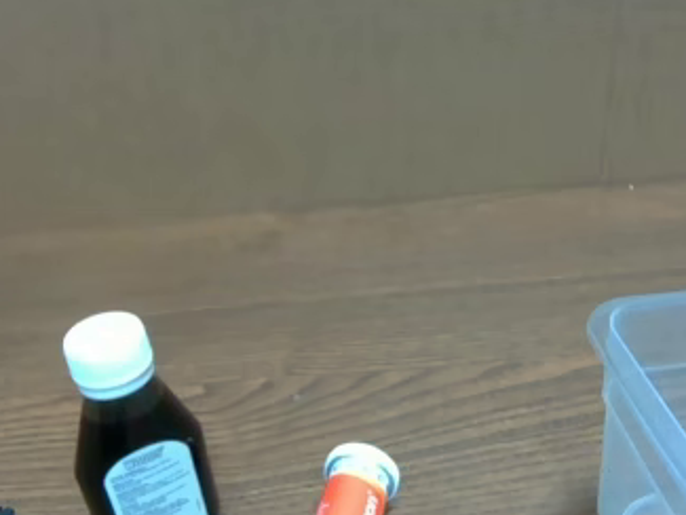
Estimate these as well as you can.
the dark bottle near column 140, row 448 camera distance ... 26.0 cm
